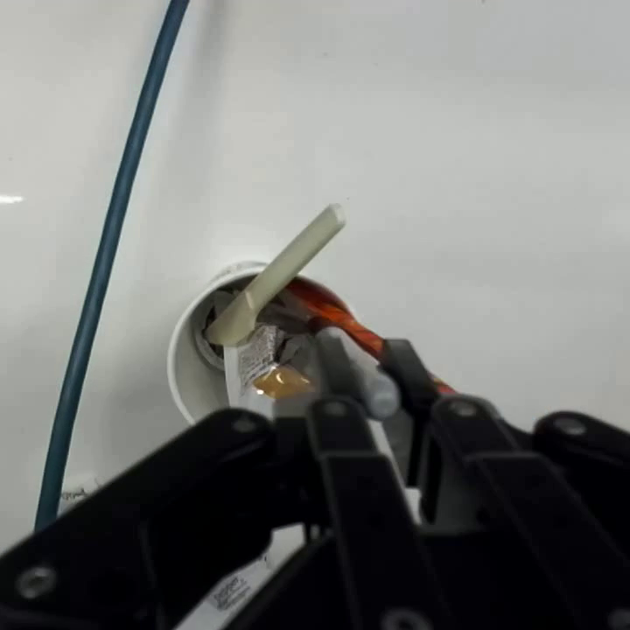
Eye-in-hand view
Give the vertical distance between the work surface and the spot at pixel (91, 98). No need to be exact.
Its height is 0 centimetres.
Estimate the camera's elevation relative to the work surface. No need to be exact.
The camera is at 38 centimetres.
